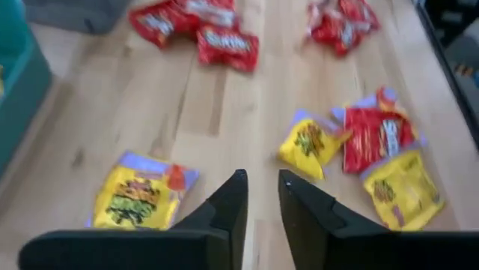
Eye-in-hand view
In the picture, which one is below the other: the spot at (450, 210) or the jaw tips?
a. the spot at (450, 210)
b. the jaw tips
a.
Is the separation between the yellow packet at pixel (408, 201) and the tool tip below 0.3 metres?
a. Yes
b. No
a.
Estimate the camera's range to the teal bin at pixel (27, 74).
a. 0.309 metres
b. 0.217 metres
b.
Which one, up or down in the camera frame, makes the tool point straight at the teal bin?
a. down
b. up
b.
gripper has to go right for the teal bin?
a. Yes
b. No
b.
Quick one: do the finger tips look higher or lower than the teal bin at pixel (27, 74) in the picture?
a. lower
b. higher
a.
